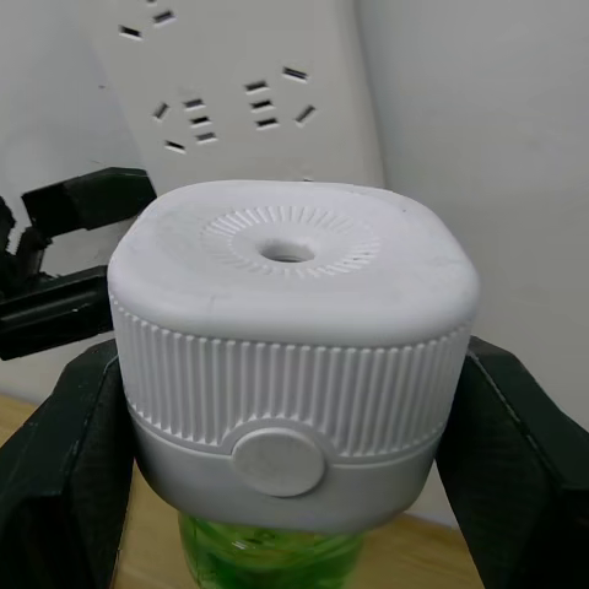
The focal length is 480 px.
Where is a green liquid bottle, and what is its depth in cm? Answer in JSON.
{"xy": [265, 555], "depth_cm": 8.5}
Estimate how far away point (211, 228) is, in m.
0.083
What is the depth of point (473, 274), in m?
0.069
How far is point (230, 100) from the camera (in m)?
0.157
